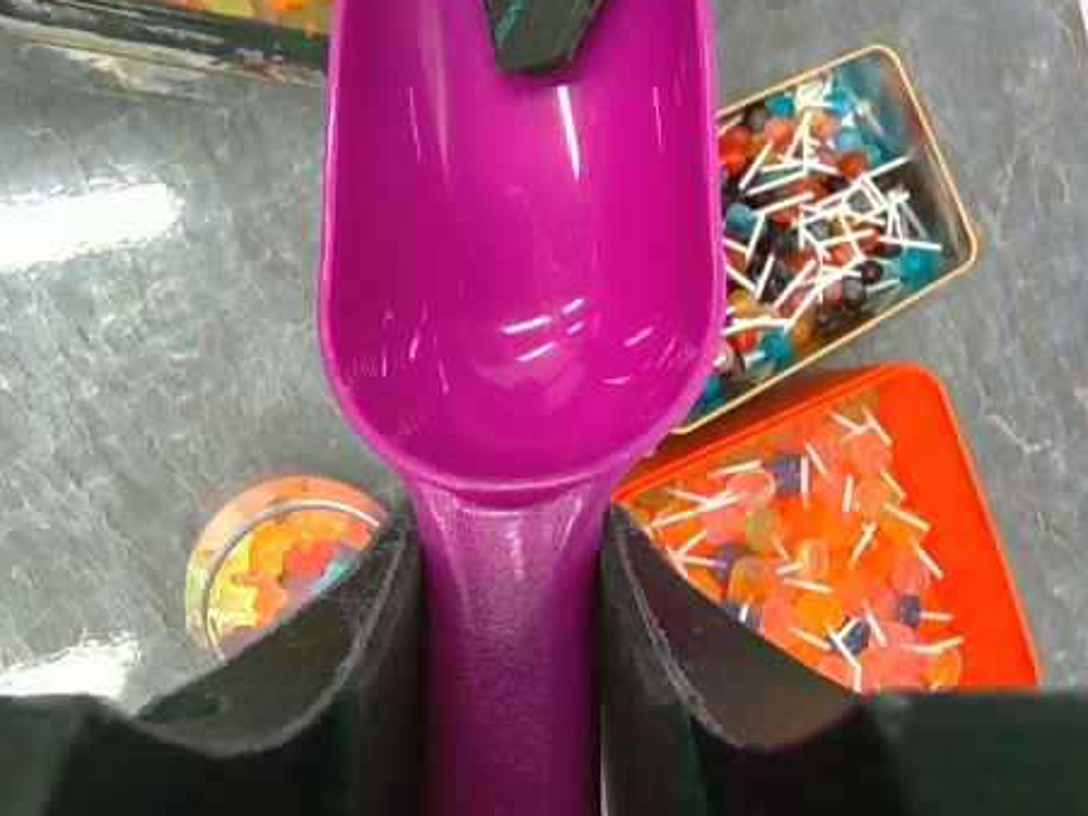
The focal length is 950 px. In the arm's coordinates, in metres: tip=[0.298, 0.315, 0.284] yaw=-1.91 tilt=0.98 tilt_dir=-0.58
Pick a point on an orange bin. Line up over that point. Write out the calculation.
Orange bin: at (970, 595)
Going straight down, the gripper lands at: (328, 493)
Error right in the image ≈ 0.317 m
Error up in the image ≈ -0.057 m
Image right, in the arm's axes = (cos(yaw), sin(yaw)) = (cos(-1.91), sin(-1.91)) = (-0.333, -0.943)
Image up, in the arm's axes = (-sin(yaw), cos(yaw)) = (0.943, -0.333)
Move = error right · image right + error up · image up = 0.317 · (-0.333, -0.943) + (-0.057) · (0.943, -0.333) = (-0.159, -0.280) m
Target = tip + move = (0.298, 0.315) + (-0.159, -0.280) = (0.139, 0.035) m
Distance to move = √((-0.159)² + (-0.280)²) = 0.322 m
Lined up to begin with (within 0.02 m)? 0.322 ≥ 0.02, so no
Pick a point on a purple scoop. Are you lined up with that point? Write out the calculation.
Purple scoop: at (519, 274)
Going straight down, the gripper lands at: (328, 493)
Error right in the image ≈ 0.003 m
Error up in the image ≈ 0.041 m
Image right, in the arm's axes = (cos(yaw), sin(yaw)) = (cos(-1.91), sin(-1.91)) = (-0.333, -0.943)
Image up, in the arm's axes = (-sin(yaw), cos(yaw)) = (0.943, -0.333)
Move = error right · image right + error up · image up = 0.003 · (-0.333, -0.943) + 0.041 · (0.943, -0.333) = (0.038, -0.016) m
Target = tip + move = (0.298, 0.315) + (0.038, -0.016) = (0.336, 0.299) m
Distance to move = √(0.038² + (-0.016)²) = 0.041 m
Lined up (within 0.02 m)? 0.041 ≥ 0.02, so no
